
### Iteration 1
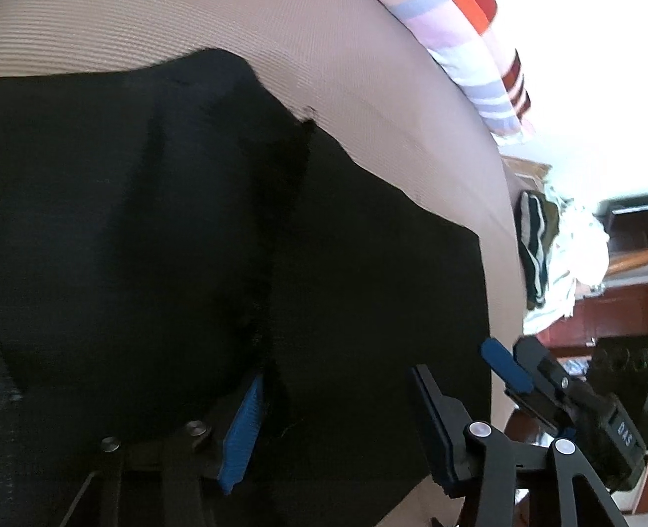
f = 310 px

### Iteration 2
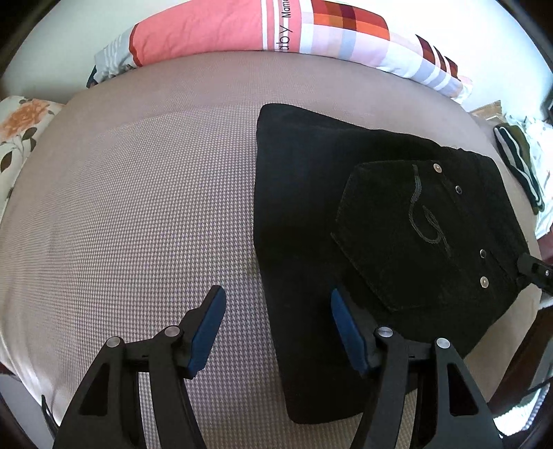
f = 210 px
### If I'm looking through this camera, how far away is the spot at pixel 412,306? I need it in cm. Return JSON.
{"answer_cm": 12.1}

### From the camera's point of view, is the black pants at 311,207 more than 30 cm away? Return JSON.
{"answer": false}

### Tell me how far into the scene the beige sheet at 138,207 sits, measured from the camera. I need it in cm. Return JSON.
{"answer_cm": 16.0}

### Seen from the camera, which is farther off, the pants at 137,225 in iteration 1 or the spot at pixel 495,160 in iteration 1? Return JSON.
{"answer": "spot at pixel 495,160 in iteration 1"}

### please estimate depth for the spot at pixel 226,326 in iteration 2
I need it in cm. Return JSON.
{"answer_cm": 12.9}

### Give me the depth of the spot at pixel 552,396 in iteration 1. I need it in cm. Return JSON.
{"answer_cm": 13.0}

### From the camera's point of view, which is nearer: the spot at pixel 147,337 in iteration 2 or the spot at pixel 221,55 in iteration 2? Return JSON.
{"answer": "spot at pixel 147,337 in iteration 2"}

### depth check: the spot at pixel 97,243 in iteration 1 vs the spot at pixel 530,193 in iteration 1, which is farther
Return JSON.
{"answer": "spot at pixel 530,193 in iteration 1"}

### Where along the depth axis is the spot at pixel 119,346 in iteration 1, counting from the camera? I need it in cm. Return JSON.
{"answer_cm": 9.3}

